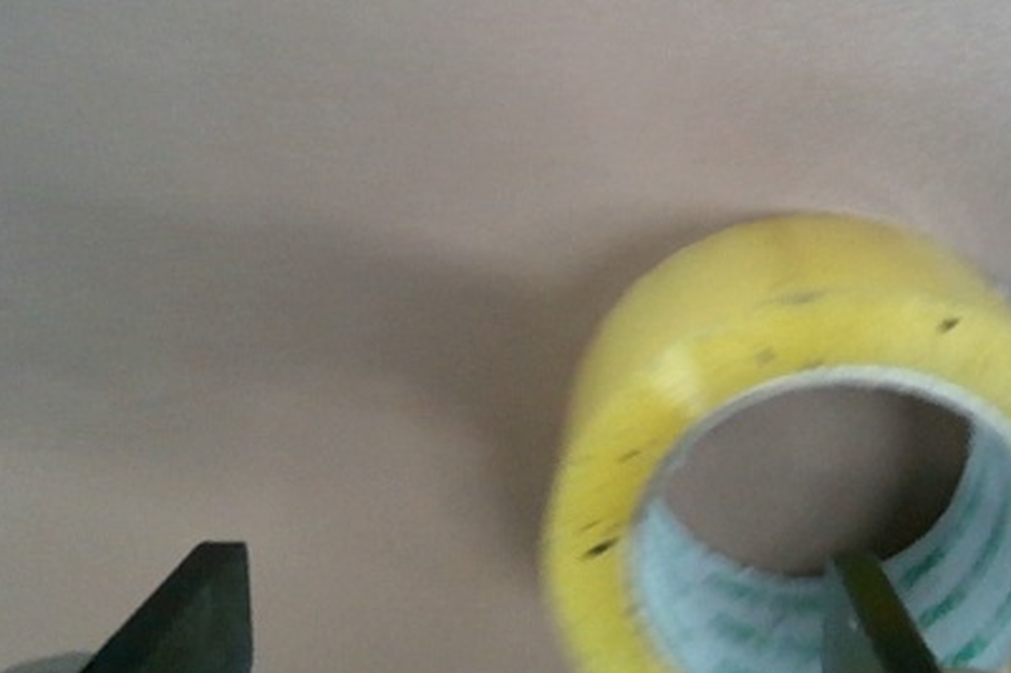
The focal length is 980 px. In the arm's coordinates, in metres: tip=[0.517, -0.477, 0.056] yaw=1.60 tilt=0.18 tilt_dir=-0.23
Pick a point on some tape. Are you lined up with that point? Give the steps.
Tape: pixel (697, 646)
Going straight down, the gripper lands at: (548, 547)
Offset right in the image ≈ 0.028 m
Offset up in the image ≈ -0.032 m
Image right, in the arm's axes = (cos(yaw), sin(yaw)) = (cos(1.60), sin(1.60)) = (-0.029, 1.000)
Image up, in the arm's axes = (-sin(yaw), cos(yaw)) = (-1.000, -0.029)
Move = offset right · image right + offset up · image up = 0.028 · (-0.029, 1.000) + (-0.032) · (-1.000, -0.029) = (0.031, 0.029) m
New position = tip + move = (0.517, -0.477) + (0.031, 0.029) = (0.548, -0.448) m
Length of the move = √(0.031² + 0.029²) = 0.042 m
Lined up (within 0.02 m)? 0.042 ≥ 0.02, so no
